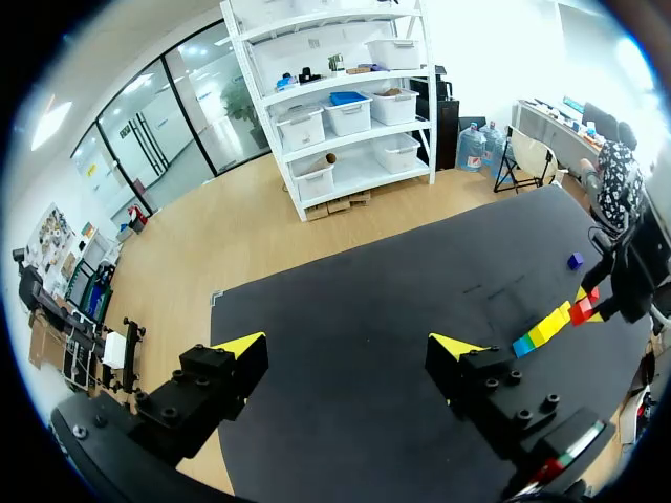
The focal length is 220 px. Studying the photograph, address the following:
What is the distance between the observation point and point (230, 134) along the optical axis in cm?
226.8

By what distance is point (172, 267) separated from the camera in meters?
1.618

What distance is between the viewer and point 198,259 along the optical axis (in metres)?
1.610

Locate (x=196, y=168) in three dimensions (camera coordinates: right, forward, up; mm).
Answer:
(-2096, 2410, 1240)

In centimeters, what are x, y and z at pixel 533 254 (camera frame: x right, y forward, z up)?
(43.7, 37.6, 0.5)

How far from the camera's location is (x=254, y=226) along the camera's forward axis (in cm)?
172.8

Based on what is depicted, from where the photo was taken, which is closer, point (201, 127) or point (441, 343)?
point (441, 343)

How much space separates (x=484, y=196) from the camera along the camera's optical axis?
4.989 ft

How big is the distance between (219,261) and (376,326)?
1589mm

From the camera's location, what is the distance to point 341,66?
0.981 metres

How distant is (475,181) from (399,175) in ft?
2.435

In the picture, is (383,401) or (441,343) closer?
(441,343)

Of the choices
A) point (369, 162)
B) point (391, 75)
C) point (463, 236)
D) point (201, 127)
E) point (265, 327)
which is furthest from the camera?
point (201, 127)

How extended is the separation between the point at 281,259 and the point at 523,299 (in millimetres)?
1385

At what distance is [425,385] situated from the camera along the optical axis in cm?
28.4

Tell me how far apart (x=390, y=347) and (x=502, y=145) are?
6.713 ft

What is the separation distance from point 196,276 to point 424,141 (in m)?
2.114

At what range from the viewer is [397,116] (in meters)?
1.240

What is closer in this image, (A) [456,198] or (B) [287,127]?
(B) [287,127]

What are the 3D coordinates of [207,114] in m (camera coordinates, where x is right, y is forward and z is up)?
(-1.737, 1.935, 1.777)

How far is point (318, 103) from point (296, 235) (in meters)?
0.985

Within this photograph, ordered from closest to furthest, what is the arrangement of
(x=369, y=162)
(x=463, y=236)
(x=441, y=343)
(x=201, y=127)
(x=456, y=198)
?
(x=441, y=343) → (x=463, y=236) → (x=456, y=198) → (x=369, y=162) → (x=201, y=127)

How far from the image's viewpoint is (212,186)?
244.0cm
